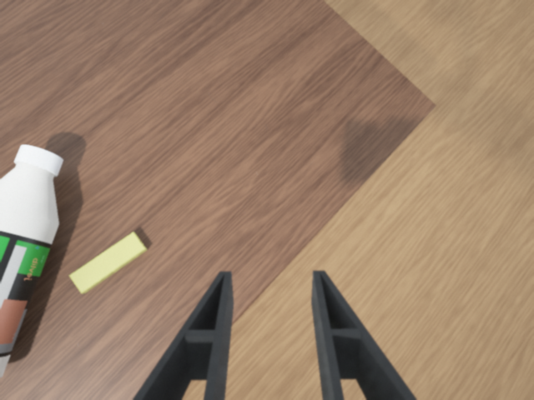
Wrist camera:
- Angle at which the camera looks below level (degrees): 75
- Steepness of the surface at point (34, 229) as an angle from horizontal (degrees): 53
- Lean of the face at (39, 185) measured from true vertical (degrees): 40
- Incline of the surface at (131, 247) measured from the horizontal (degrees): 0
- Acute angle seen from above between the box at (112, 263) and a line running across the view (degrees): 37
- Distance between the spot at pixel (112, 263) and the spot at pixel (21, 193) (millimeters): 81
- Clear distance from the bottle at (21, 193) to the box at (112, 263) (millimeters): 19
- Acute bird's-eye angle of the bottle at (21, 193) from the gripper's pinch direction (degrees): 76
